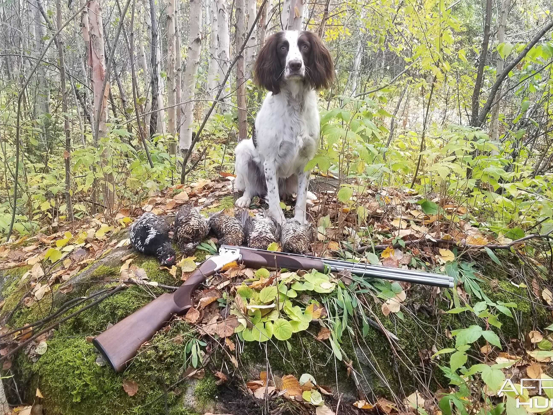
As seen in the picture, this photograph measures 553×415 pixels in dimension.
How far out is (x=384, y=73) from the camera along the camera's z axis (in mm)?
14324

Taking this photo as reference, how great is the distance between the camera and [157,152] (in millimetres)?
4899

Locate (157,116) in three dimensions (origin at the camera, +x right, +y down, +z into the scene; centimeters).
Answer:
(-275, -209, 841)

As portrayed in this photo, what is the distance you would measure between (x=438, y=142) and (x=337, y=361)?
411 centimetres

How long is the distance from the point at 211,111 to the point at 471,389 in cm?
346

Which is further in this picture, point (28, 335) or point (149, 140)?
point (149, 140)

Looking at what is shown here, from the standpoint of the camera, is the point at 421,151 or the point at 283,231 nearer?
the point at 283,231

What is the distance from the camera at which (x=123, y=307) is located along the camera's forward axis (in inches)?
89.3

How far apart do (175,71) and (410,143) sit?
4630mm

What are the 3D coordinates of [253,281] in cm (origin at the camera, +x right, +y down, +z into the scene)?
(-14, 47, 230)

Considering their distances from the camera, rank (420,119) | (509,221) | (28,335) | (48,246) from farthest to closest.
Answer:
(420,119) → (48,246) → (509,221) → (28,335)

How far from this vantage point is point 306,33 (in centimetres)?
337

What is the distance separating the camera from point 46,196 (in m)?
5.56

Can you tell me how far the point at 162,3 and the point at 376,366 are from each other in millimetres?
14581

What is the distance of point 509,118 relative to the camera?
21.3 feet

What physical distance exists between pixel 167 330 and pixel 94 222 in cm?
240

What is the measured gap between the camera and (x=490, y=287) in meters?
2.57

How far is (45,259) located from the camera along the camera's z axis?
3149 millimetres

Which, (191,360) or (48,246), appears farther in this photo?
(48,246)

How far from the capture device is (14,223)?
181 inches

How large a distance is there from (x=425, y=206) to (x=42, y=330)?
9.89 ft

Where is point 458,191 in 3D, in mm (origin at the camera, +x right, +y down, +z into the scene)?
(1675, -149, 3377)

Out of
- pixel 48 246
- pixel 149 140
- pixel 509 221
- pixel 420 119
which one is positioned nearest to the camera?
pixel 509 221
